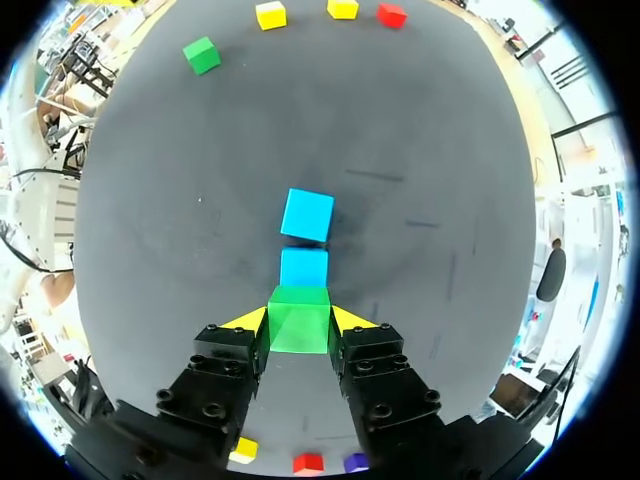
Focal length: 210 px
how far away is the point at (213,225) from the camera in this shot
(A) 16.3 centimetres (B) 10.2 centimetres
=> (A)
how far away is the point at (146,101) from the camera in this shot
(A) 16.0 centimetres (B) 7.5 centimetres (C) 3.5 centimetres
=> (A)
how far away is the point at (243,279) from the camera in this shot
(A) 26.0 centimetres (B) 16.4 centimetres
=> (B)
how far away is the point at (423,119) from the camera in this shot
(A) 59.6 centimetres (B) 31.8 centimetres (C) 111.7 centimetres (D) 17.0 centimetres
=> (D)
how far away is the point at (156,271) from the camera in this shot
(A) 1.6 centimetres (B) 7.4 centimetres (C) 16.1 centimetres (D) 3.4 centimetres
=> (C)
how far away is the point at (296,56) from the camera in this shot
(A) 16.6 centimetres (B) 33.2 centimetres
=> (A)
